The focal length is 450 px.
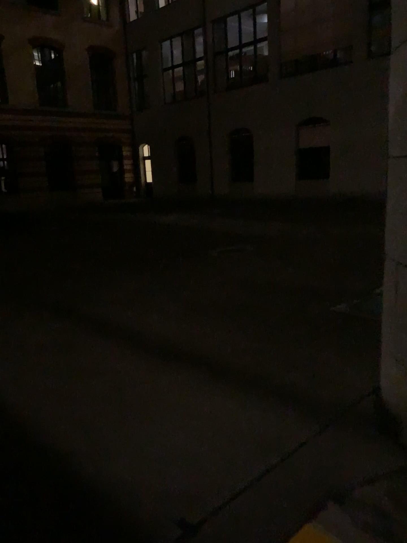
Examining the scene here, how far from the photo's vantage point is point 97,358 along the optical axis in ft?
12.4

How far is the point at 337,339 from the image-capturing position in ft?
12.3

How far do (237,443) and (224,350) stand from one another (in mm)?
1361

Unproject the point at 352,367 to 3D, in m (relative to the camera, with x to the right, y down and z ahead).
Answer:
(1.07, 0.72, 3.22)

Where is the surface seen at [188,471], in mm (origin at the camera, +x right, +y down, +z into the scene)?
(-69, 1010, 2221)

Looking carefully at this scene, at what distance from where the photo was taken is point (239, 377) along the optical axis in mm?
3221

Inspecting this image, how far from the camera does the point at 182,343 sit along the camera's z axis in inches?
157

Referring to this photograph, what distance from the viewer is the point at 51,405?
3.03 metres

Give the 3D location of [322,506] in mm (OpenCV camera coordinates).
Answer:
(512, 1032, 1931)

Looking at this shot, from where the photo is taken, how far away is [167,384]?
10.5ft

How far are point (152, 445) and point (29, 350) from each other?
2089 millimetres

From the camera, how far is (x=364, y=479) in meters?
2.08

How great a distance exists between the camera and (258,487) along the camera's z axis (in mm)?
2070

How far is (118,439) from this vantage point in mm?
2547
